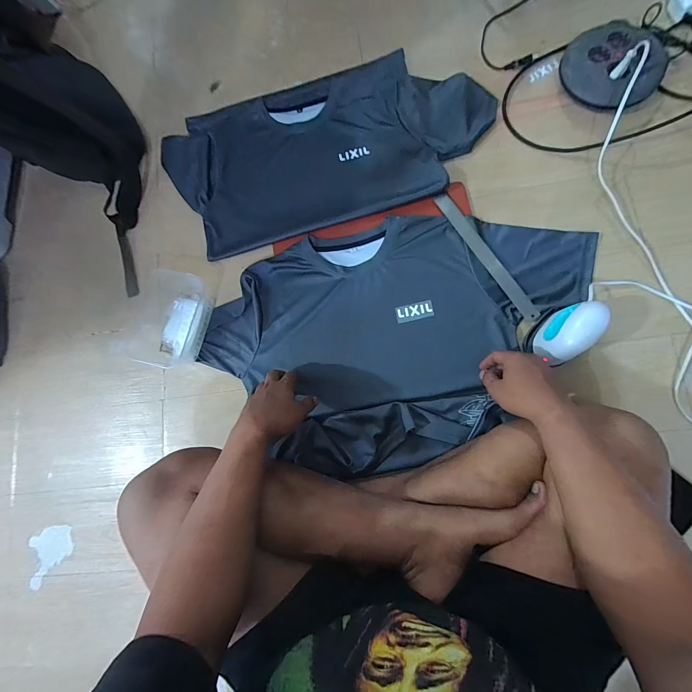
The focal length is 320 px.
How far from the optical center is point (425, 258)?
590mm

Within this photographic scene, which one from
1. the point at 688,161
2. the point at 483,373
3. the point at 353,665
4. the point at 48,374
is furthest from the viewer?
the point at 48,374

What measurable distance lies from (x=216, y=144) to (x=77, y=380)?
0.571 m

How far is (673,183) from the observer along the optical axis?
22.69 inches

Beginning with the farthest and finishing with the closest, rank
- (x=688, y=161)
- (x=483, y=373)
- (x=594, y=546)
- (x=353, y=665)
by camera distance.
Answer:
(x=688, y=161)
(x=483, y=373)
(x=594, y=546)
(x=353, y=665)

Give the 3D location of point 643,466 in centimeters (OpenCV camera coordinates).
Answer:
(34.1, 13.8, 37.2)

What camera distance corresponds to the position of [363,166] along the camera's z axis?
64.8 cm

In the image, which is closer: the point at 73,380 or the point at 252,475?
the point at 252,475

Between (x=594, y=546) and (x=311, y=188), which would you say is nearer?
(x=594, y=546)

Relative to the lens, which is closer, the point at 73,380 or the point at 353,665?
the point at 353,665

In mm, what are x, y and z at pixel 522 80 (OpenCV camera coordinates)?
(341, -514, 627)

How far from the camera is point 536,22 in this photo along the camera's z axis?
0.643 meters

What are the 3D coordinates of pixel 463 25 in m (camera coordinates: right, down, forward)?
(0.240, -0.652, 0.659)

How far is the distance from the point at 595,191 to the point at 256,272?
0.638 metres

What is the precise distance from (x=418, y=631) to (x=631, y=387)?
49.4 centimetres

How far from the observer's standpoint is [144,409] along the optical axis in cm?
64.1

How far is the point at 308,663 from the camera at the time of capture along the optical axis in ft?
0.935

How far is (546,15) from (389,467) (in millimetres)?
924

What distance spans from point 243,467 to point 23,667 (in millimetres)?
759

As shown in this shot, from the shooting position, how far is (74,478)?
64.4 centimetres

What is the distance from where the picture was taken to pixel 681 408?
522 millimetres

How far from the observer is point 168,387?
0.634m

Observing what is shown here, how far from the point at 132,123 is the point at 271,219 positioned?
0.384 m
